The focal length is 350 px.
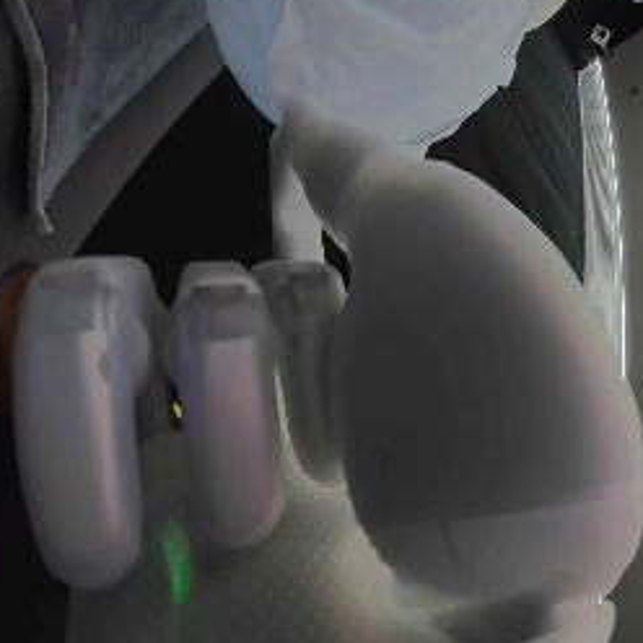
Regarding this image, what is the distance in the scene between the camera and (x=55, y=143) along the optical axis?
144mm

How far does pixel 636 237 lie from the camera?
3.732 feet

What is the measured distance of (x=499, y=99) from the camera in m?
1.210

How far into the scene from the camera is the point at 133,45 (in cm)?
16.0

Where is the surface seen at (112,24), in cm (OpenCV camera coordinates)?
(-11.0, -11.0, 13.0)

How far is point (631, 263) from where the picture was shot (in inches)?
44.87

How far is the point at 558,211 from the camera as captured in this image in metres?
1.309

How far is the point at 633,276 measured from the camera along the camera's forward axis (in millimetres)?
1112

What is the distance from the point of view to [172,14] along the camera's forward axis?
0.565ft

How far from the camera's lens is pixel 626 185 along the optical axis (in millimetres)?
1240
